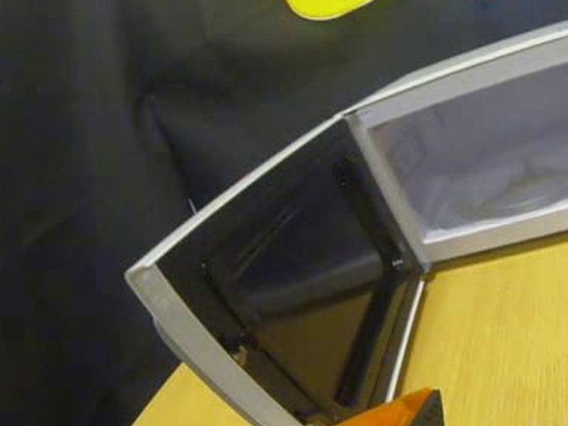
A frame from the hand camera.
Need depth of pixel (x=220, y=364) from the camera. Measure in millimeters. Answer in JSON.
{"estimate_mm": 269}

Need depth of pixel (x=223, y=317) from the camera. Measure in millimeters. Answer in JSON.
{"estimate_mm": 278}

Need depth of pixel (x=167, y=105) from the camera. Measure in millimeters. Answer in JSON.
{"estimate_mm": 1168}

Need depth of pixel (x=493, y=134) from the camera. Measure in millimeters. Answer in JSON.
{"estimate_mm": 512}

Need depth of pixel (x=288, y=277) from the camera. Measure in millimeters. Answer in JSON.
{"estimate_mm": 348}

